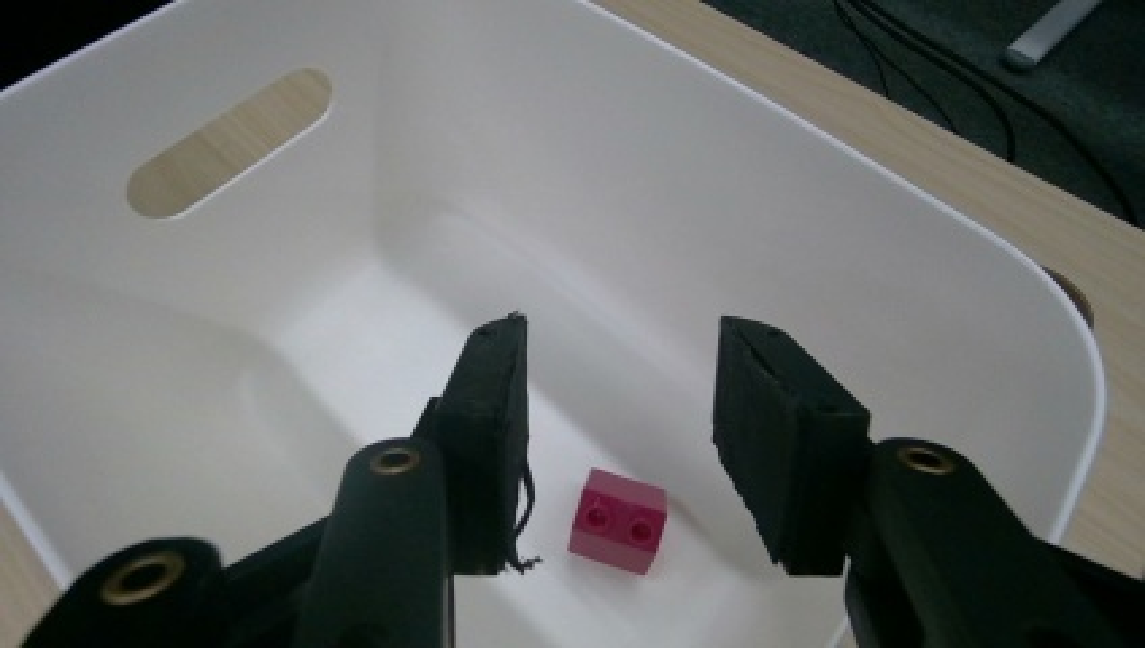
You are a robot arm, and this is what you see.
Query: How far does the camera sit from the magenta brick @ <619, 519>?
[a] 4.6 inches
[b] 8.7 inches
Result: b
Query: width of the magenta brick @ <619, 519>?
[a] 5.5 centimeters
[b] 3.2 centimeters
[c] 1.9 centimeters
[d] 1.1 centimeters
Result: b
